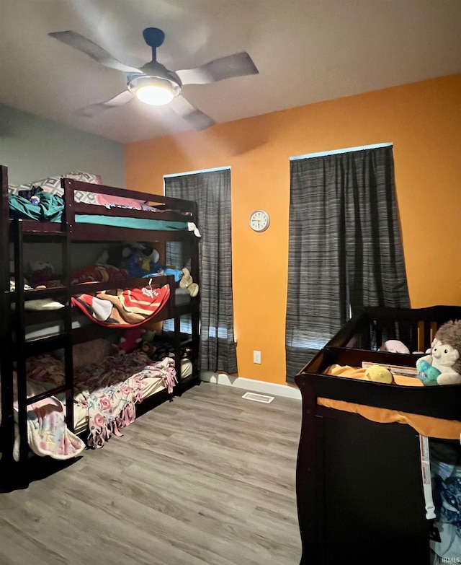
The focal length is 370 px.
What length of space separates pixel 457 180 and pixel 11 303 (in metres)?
3.01

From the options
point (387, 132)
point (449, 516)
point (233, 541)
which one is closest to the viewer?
point (449, 516)

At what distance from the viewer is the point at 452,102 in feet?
8.39

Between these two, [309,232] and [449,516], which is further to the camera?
[309,232]

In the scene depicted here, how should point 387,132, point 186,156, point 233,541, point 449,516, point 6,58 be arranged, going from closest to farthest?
point 449,516
point 233,541
point 6,58
point 387,132
point 186,156

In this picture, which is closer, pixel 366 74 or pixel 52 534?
pixel 52 534

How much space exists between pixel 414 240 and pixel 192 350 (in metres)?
2.19

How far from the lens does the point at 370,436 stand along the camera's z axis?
4.59 ft

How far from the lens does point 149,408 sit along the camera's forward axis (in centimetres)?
309

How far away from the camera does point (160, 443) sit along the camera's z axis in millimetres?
2586

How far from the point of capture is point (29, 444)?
7.07 feet

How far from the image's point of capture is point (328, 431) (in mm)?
1457

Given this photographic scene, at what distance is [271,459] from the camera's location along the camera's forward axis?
240cm

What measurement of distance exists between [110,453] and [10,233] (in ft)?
5.05

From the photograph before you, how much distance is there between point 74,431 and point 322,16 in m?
2.82

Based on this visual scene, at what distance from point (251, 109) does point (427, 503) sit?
293 cm

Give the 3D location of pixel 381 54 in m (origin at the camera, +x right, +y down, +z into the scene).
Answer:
(0.92, -1.38, 2.23)

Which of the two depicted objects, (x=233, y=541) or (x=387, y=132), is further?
(x=387, y=132)

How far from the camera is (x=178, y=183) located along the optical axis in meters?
3.75

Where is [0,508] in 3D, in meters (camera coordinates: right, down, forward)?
(-1.22, 1.19, 1.95)

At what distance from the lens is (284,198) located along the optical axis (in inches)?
128

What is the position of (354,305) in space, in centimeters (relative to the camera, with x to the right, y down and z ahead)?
(100, 19, 297)

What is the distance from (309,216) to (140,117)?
1.71 m
